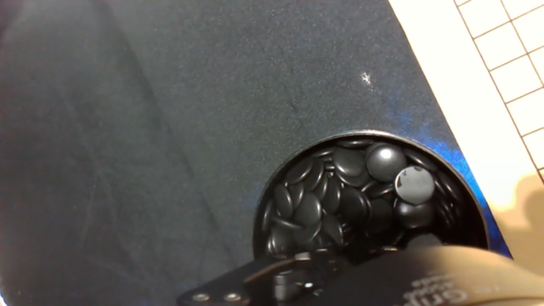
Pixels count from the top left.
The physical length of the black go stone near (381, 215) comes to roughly 1.9 centimeters.
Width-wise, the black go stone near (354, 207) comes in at 1.7 centimeters.
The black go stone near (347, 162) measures 1.8 centimeters across.
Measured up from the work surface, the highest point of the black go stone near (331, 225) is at 4.1 centimeters.
